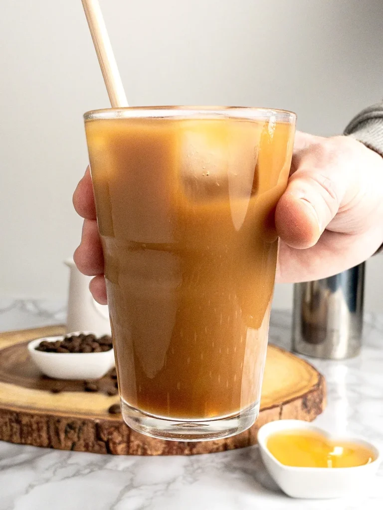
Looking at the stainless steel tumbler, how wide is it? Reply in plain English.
About 6.7 centimetres across.
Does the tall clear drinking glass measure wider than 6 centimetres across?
Yes
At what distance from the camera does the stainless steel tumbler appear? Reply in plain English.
Close to 82.8 centimetres.
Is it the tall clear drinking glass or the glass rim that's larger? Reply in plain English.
Looks like the tall clear drinking glass.
